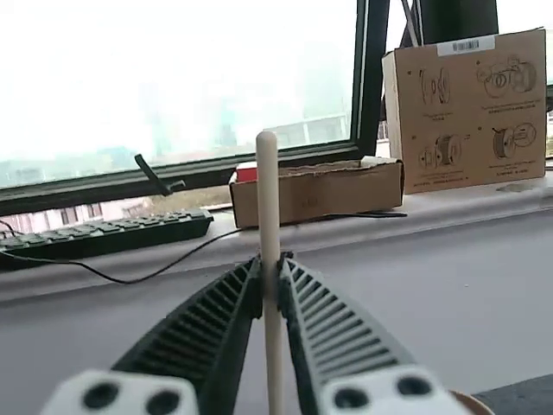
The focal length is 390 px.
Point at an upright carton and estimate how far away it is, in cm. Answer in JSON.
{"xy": [471, 107], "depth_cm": 48.3}
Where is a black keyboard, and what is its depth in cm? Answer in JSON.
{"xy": [104, 232], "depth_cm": 39.6}
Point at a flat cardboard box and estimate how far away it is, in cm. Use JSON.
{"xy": [328, 193], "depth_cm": 41.1}
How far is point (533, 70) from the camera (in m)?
0.474
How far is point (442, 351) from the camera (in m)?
0.497
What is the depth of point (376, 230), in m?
0.427
